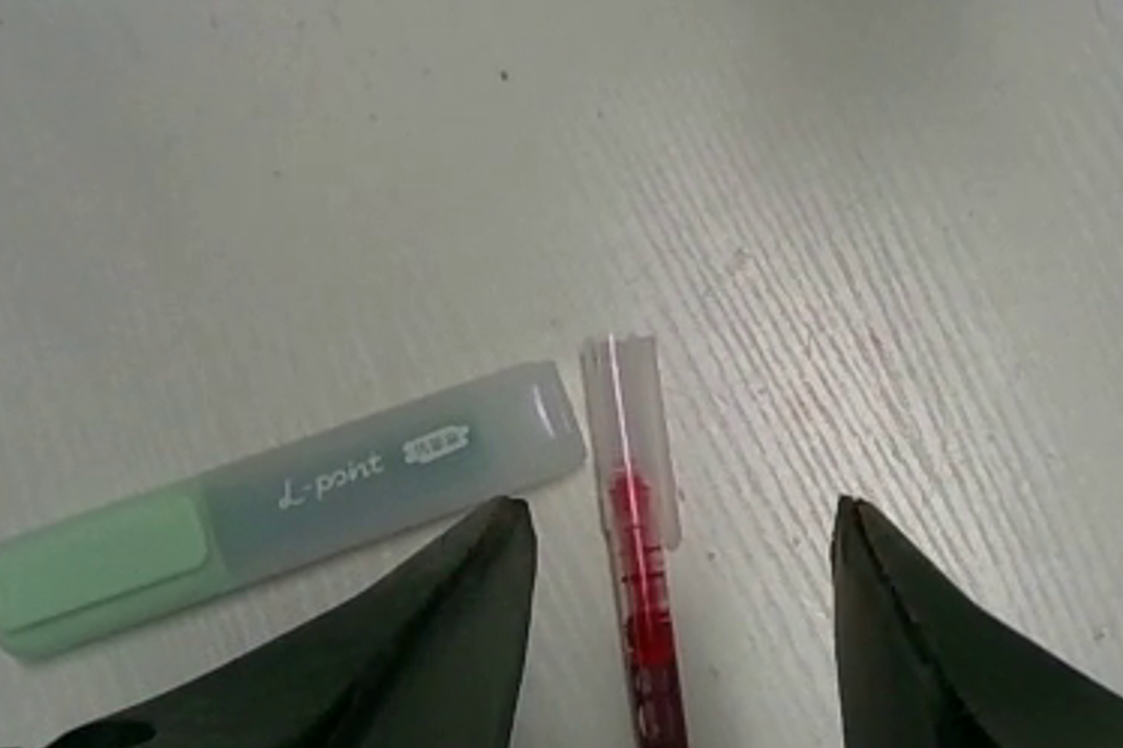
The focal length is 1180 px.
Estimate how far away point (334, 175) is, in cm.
25.2
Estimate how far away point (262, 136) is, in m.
0.253
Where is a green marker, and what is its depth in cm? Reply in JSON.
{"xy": [124, 563], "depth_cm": 22.8}
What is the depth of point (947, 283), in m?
0.253
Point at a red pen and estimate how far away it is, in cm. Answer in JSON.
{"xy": [620, 364], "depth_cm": 24.5}
